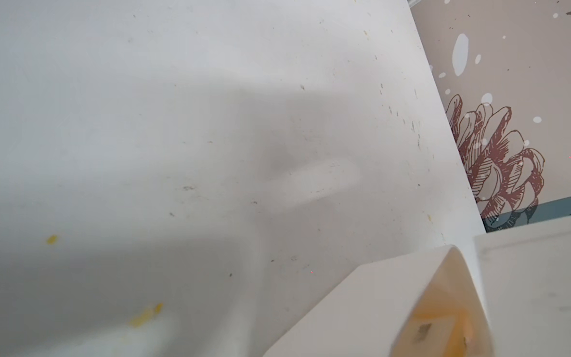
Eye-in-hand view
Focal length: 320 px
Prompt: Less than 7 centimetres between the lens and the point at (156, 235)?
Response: no

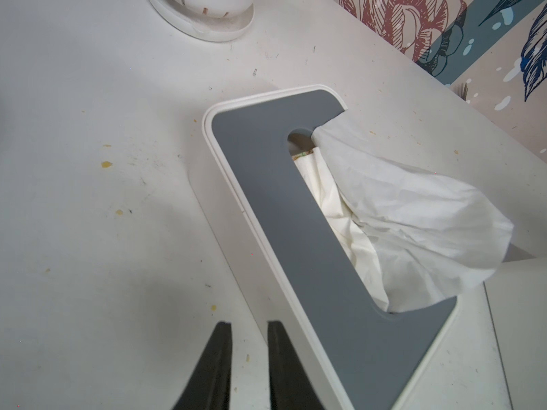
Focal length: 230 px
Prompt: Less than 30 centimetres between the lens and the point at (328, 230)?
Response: yes

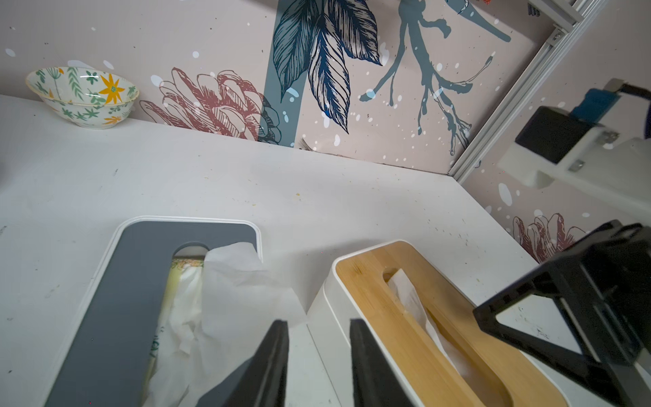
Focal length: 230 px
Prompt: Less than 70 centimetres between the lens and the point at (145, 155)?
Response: yes

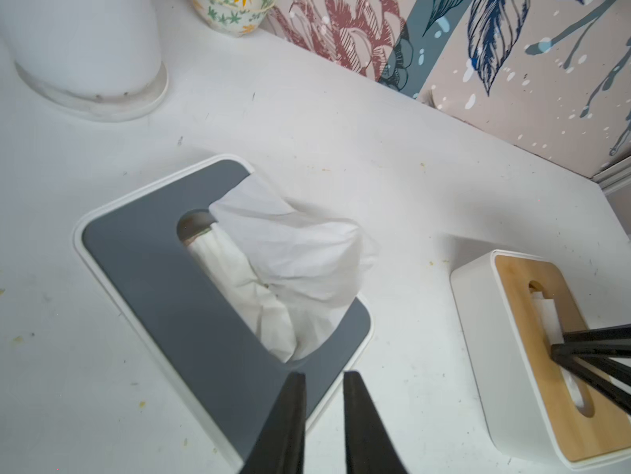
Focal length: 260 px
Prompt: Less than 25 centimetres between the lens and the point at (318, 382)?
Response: yes

